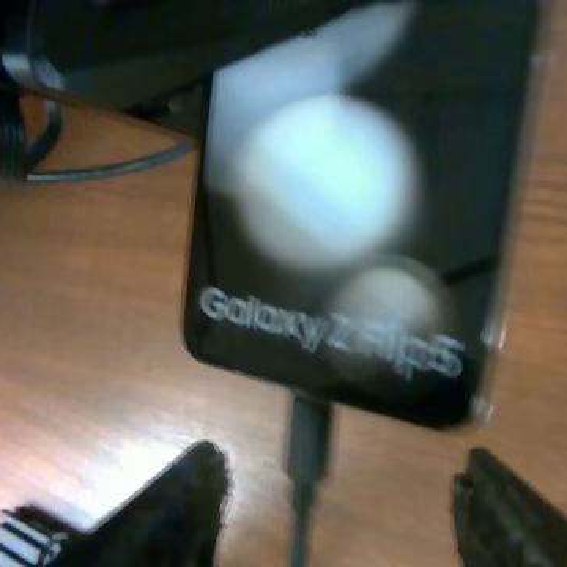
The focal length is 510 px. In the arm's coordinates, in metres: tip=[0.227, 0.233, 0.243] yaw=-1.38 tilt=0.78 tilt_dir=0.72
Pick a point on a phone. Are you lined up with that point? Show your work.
Phone: pixel (358, 189)
Where the gripper would land if it went straight down: (529, 423)
Offset right in the picture ~ 0.005 m (measured parallel to the ground, though from here the point appears left of the landing spot)
Offset up in the picture ~ 0.052 m
Picture right, in the arm's axes = (cos(yaw), sin(yaw)) = (cos(-1.38), sin(-1.38)) = (0.190, -0.982)
Picture up, in the arm's axes = (-sin(yaw), cos(yaw)) = (0.982, 0.190)
Move = offset right * picture right + offset up * picture up = 0.005 * (0.190, -0.982) + 0.052 * (0.982, 0.190) = (0.052, 0.005) m
New position = tip + move = (0.227, 0.233) + (0.052, 0.005) = (0.279, 0.238) m
Distance to move = sqrt(0.052**2 + 0.005**2) = 0.052 m
Lined up (within 0.02 m)? 0.052 >= 0.02, so no
